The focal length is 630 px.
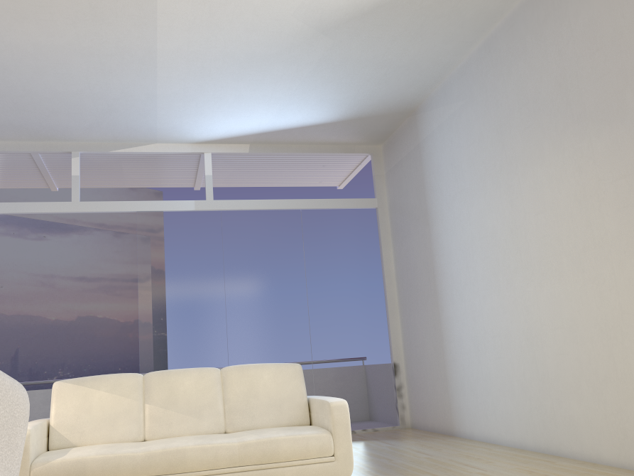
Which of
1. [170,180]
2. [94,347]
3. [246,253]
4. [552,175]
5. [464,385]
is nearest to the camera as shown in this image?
[552,175]

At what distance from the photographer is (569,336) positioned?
4.66m

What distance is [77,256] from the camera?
1273 cm

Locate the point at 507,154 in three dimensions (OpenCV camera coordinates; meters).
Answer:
(1.62, -0.71, 5.39)

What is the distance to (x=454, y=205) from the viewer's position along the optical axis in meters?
6.36

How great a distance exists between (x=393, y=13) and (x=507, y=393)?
3365 mm

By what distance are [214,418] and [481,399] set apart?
8.71ft

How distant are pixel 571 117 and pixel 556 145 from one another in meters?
0.24

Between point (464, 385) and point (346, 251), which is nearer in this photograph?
point (464, 385)

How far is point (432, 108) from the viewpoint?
6.80 metres

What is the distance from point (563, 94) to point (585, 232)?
3.39ft

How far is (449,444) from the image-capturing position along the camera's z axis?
5.91 metres

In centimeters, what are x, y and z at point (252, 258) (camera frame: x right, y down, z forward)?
(-78, 24, 760)

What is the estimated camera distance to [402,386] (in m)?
7.68

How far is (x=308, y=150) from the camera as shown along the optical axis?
8.04m

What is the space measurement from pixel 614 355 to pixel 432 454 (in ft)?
6.09

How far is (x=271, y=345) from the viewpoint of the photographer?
743 cm

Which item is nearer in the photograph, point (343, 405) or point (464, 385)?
point (343, 405)

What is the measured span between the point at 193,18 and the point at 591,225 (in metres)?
3.38

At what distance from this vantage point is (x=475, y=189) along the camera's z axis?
594 centimetres

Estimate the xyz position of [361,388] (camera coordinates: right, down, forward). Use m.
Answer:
(0.54, 1.81, 7.58)

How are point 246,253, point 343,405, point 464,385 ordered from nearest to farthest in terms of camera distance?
point 343,405, point 464,385, point 246,253

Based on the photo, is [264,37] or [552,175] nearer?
[552,175]
